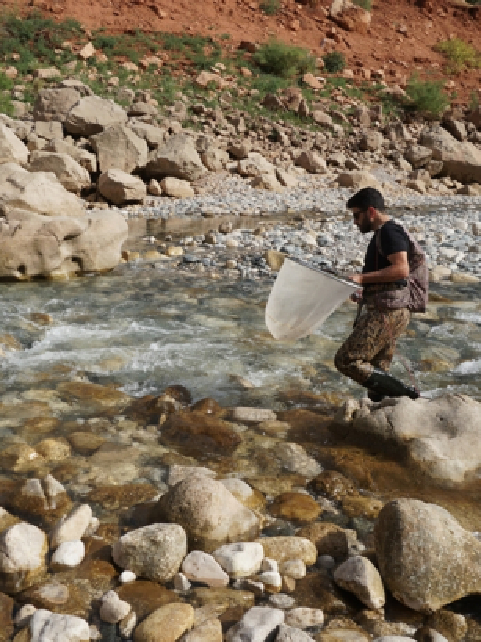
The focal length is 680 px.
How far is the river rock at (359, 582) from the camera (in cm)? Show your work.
Edges: (336, 567), (385, 604)
Physical span ≈ 24.2 cm
Span in the image = sqrt((385 - 336)^2 + (604 - 567)^2) = 61 px
Distance from the camera = focal length * physical span / span in the image = 680 * 24.2 / 61 = 269.8 cm
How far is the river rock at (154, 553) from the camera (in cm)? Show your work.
Edges: (111, 553), (187, 553)
Physical span ≈ 32.2 cm
Span in the image = 187 - 111 = 76 px
Distance from the camera = focal length * physical span / span in the image = 680 * 32.2 / 76 = 288.1 cm
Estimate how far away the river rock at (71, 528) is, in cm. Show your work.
Edges: (51, 547), (91, 508)
Physical span ≈ 25.2 cm
Span in the image = sqrt((91 - 51)^2 + (547 - 508)^2) = 56 px
Distance from the camera = focal length * physical span / span in the image = 680 * 25.2 / 56 = 306.0 cm
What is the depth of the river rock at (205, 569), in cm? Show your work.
Edges: (180, 566), (230, 578)
Physical span ≈ 21.0 cm
Span in the image = sqrt((230 - 180)^2 + (578 - 566)^2) = 51 px
Distance from the camera = focal length * physical span / span in the image = 680 * 21.0 / 51 = 280.0 cm
